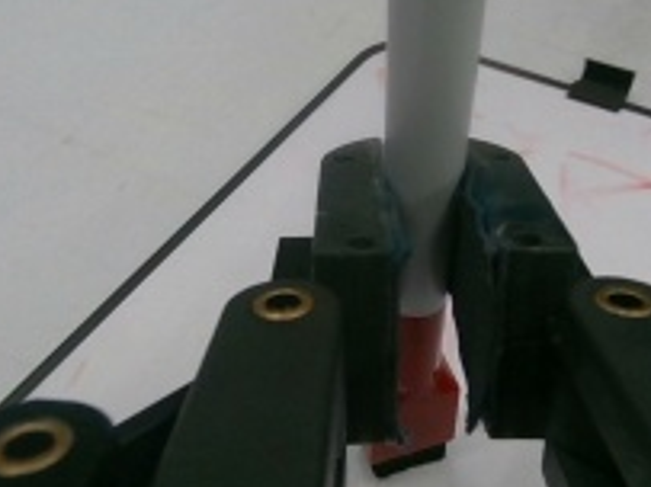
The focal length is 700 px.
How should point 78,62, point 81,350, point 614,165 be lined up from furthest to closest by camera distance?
point 78,62, point 614,165, point 81,350

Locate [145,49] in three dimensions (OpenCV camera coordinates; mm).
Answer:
(-60, -65, 238)

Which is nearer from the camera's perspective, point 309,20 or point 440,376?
point 440,376

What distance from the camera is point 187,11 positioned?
0.255 meters

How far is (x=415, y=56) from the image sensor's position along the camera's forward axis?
0.280 ft

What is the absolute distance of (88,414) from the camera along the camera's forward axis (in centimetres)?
6.5

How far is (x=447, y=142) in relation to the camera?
93 millimetres

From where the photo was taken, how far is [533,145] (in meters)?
0.192

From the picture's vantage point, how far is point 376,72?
0.716 feet

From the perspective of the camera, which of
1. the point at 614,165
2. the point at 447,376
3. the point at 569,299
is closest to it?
the point at 569,299

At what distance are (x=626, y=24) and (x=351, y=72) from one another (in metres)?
0.106

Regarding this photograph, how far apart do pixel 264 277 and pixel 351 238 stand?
84 mm

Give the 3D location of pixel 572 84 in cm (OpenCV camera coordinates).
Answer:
(7.6, -4.9, 20.9)

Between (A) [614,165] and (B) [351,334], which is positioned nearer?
(B) [351,334]

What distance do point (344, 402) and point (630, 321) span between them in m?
0.032

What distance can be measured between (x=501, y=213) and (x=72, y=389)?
101 millimetres

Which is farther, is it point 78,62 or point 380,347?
point 78,62

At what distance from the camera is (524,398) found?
84 millimetres

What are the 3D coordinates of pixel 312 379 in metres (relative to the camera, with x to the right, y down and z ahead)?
(-0.001, 0.013, 0.065)

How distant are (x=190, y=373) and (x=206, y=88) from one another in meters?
0.107

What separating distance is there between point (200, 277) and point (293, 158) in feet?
0.151

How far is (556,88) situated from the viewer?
21.0cm

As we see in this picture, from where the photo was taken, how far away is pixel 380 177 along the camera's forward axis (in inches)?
3.89
